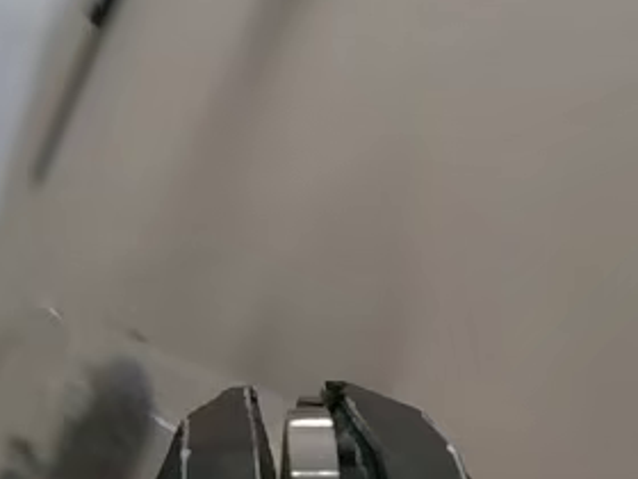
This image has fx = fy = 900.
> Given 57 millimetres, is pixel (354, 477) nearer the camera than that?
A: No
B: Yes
A: No
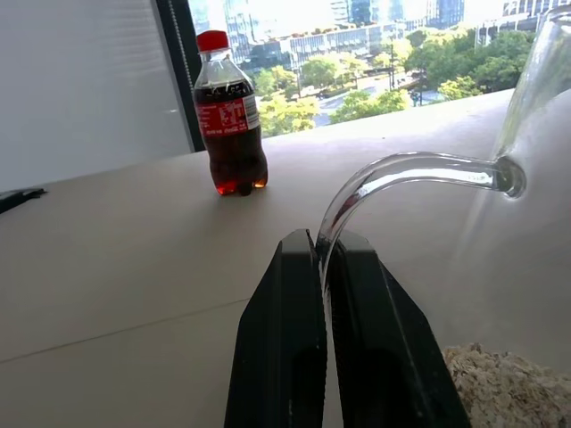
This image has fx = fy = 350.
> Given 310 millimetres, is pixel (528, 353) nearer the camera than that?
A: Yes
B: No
A: Yes
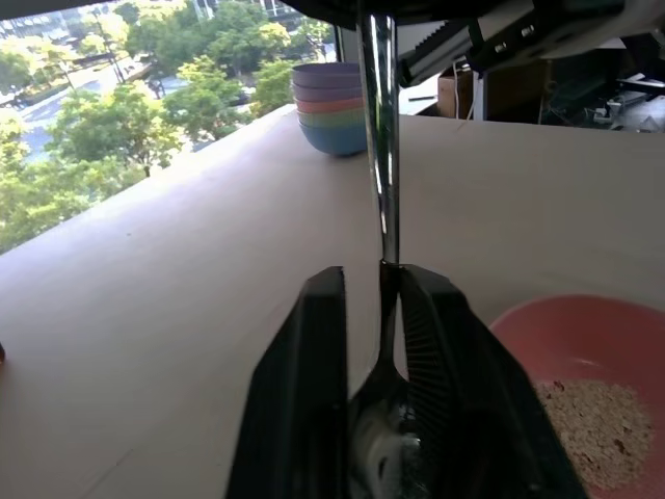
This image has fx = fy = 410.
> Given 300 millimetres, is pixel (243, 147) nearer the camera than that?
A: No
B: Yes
A: No
